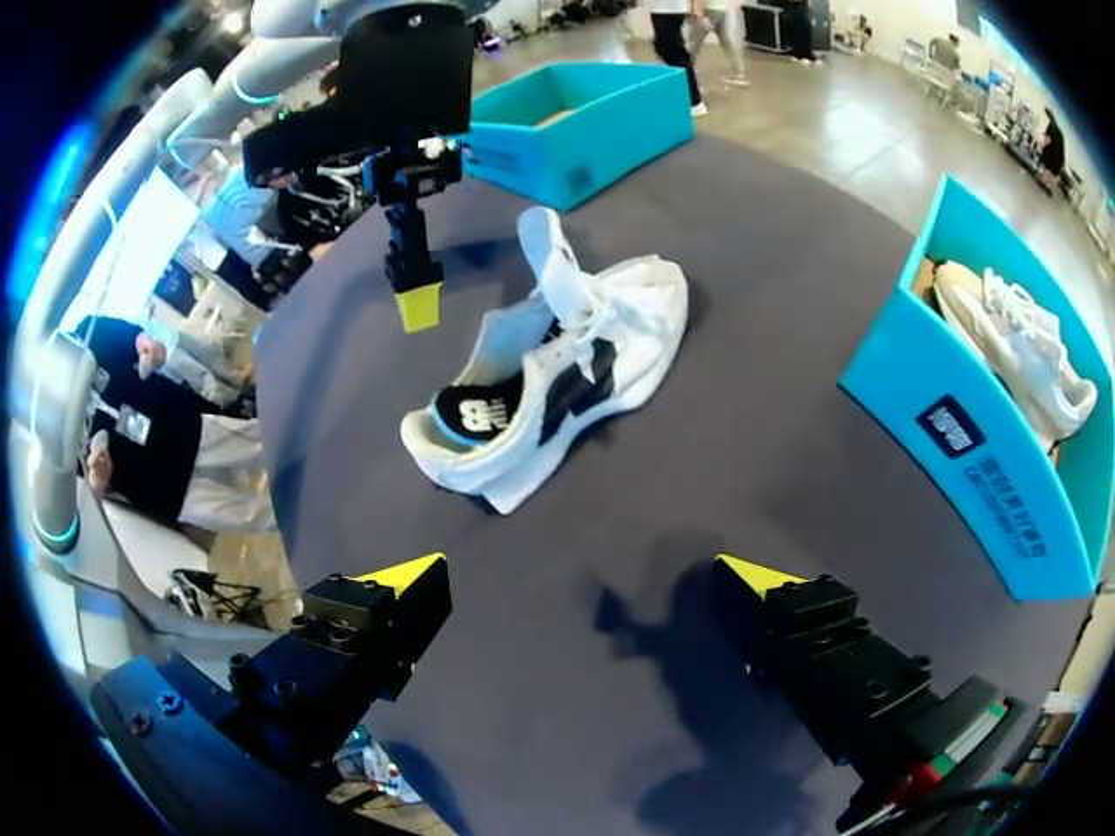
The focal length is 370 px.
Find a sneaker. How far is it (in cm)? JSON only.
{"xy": [567, 357], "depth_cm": 25.9}
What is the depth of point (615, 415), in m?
0.332
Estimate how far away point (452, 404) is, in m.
0.268
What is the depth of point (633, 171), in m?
0.462
